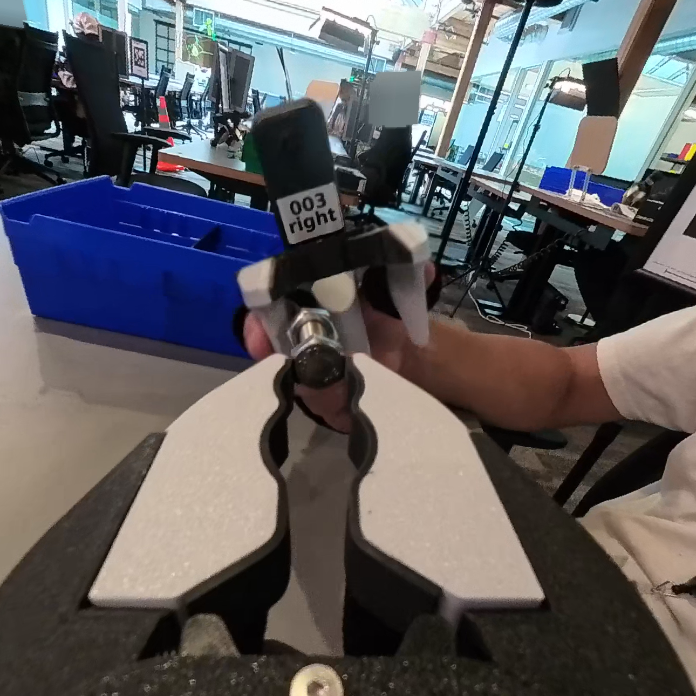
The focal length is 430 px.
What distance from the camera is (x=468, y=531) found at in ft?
0.23

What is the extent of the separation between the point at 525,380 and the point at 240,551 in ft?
1.31

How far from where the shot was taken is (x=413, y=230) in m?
0.18

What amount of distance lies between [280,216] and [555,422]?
13.26 inches

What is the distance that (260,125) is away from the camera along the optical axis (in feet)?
0.86

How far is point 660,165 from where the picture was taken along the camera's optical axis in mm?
4891

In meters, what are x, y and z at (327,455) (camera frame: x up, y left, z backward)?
(-0.087, 0.018, -0.335)

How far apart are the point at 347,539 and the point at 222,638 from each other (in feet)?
0.09

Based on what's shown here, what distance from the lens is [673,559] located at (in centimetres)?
35.3

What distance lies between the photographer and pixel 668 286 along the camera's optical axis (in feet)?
2.58

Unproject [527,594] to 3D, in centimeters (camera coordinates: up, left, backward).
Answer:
(-3.6, -2.6, -6.2)

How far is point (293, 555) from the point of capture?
0.808 ft

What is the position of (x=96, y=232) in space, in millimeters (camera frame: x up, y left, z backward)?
(94, 213, -364)

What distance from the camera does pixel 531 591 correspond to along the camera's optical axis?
0.06 metres

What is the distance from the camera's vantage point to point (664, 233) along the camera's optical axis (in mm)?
784
